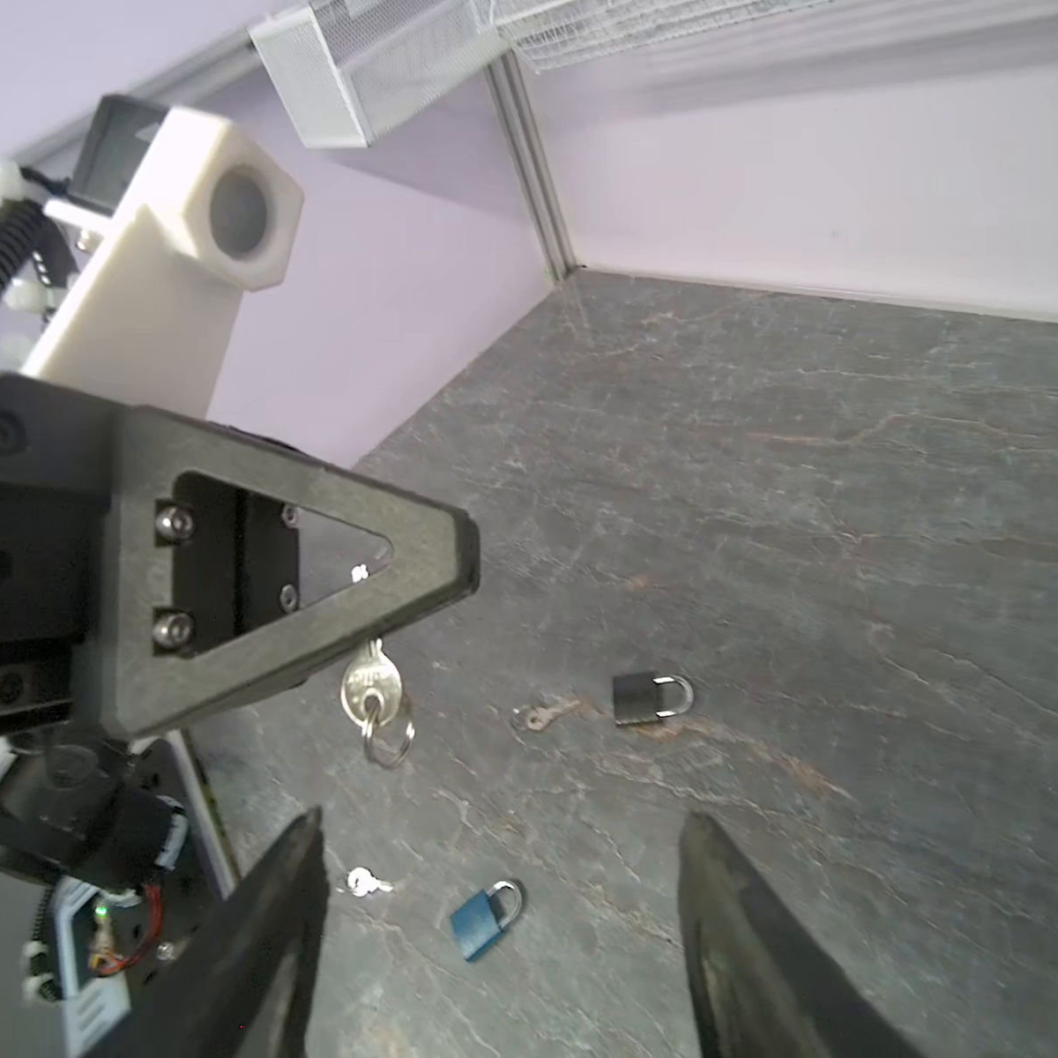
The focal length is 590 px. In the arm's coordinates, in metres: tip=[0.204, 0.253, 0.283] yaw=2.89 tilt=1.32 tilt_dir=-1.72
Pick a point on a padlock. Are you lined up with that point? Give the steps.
Padlock: pixel (476, 923)
Where the gripper would land, going straight down: below the image
Error right in the image: about -0.116 m
Error up in the image: about 0.066 m
Image right, in the arm's axes = (cos(yaw), sin(yaw)) = (cos(2.89), sin(2.89)) = (-0.969, 0.249)
Image up, in the arm's axes = (-sin(yaw), cos(yaw)) = (-0.249, -0.969)
Move = error right * image right + error up * image up = -0.116 * (-0.969, 0.249) + 0.066 * (-0.249, -0.969) = (0.096, -0.093) m
New position = tip + move = (0.204, 0.253) + (0.096, -0.093) = (0.300, 0.160) m
Length of the move = sqrt(0.096^2 + (-0.093)^2) = 0.134 m
Lined up (within 0.02 m)? 0.134 >= 0.02, so no
